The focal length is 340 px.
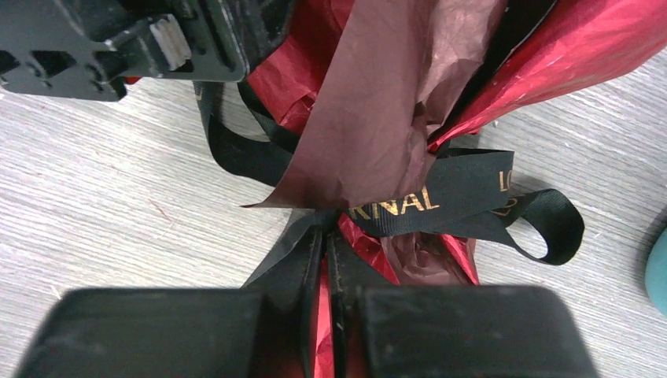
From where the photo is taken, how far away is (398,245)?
190mm

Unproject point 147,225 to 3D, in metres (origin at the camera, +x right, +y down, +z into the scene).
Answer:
(-0.107, 0.019, 0.198)

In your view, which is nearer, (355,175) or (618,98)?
(355,175)

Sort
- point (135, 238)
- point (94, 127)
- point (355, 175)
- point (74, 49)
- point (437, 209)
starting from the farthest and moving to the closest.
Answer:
point (135, 238)
point (94, 127)
point (437, 209)
point (355, 175)
point (74, 49)

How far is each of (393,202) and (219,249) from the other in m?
0.115

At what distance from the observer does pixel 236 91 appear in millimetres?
176

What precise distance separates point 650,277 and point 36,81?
30.9 cm

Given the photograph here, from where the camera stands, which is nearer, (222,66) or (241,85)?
(222,66)

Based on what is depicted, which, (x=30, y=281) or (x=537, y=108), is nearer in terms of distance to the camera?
(x=537, y=108)

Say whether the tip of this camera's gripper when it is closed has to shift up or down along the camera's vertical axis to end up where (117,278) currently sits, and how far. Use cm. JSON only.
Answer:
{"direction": "down", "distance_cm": 3.5}

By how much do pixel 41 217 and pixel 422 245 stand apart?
222 millimetres

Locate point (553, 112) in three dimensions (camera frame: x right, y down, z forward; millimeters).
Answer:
(123, -44, 185)

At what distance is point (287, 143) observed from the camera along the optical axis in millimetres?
179

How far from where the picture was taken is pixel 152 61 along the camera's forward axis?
0.214 ft

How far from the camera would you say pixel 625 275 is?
22.1cm

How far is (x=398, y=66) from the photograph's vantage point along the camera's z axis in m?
0.116

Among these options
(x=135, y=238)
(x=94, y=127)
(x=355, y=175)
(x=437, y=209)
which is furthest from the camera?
(x=135, y=238)

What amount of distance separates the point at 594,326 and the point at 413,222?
185mm

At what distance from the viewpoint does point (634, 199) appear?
203 mm

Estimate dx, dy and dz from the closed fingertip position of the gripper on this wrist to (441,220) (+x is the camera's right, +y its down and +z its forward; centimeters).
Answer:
(5.5, -0.6, 0.9)

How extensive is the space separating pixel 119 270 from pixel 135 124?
0.303 feet

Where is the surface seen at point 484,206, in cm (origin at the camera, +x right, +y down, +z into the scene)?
(7.7, 0.7, 16.9)

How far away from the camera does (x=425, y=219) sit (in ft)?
0.505

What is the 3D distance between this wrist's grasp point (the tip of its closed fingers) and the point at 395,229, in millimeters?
32

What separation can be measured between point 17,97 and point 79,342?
20.8 cm

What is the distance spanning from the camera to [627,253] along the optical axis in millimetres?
215

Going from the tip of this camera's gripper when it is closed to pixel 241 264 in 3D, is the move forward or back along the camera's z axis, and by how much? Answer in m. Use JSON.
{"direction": "forward", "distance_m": 0.059}
